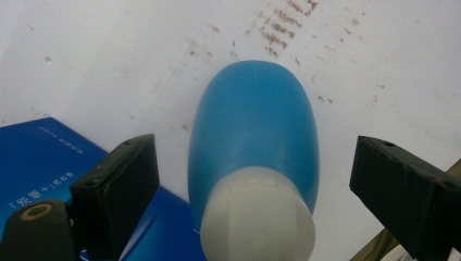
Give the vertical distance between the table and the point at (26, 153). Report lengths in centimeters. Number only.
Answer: 6.9
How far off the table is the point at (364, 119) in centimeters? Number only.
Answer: 0.0
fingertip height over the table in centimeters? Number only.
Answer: 13.9
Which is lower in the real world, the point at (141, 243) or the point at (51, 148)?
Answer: point at (51, 148)
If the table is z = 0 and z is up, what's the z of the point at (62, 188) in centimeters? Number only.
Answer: 8.1
